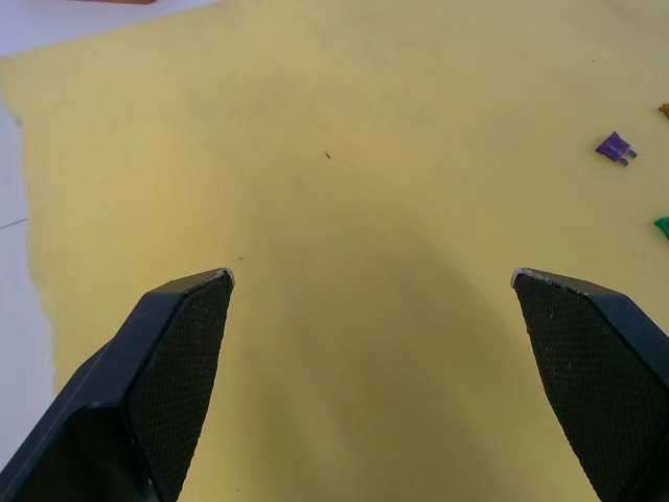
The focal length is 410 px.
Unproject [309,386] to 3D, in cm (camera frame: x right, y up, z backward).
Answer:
(-0.7, -4.3, -12.7)

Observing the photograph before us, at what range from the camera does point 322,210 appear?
189 millimetres

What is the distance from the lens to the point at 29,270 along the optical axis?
0.579 feet

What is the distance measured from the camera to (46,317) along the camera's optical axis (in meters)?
0.164

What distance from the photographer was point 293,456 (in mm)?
114

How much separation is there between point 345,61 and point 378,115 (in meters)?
0.057

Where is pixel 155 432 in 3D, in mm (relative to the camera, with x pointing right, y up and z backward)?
(-27, -29, -63)

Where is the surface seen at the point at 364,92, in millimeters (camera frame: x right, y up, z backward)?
(19, 91, -243)

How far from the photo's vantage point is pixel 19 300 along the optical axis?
16.9 centimetres

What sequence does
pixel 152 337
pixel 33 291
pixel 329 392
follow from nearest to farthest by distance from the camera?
pixel 152 337, pixel 329 392, pixel 33 291

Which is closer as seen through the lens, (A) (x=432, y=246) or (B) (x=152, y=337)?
(B) (x=152, y=337)

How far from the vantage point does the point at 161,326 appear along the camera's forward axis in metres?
0.066

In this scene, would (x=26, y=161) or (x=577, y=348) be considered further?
(x=26, y=161)

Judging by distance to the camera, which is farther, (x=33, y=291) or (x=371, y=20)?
(x=371, y=20)

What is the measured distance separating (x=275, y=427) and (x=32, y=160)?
0.651ft

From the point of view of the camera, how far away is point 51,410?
55 mm

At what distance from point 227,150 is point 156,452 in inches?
6.91

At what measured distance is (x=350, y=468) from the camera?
11.4 centimetres

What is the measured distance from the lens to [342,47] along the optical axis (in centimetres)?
27.1

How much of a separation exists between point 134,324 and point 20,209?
17.9 cm

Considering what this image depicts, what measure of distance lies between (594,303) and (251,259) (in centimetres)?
12.6

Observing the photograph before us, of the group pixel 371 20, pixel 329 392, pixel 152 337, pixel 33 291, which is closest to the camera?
pixel 152 337

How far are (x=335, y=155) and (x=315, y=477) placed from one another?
150 millimetres
